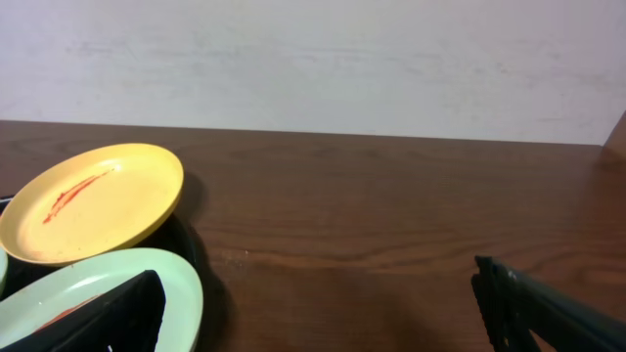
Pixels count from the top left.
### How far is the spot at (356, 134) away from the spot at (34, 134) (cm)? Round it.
Estimated: 58 cm.

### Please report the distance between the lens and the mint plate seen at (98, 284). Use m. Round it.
Maybe 0.27 m.

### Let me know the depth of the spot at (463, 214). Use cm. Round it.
That's 40 cm.

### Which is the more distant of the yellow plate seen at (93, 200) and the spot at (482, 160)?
The spot at (482, 160) is more distant.

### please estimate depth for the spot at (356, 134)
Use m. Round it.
Estimated at 0.60 m.

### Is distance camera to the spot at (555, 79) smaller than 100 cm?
yep

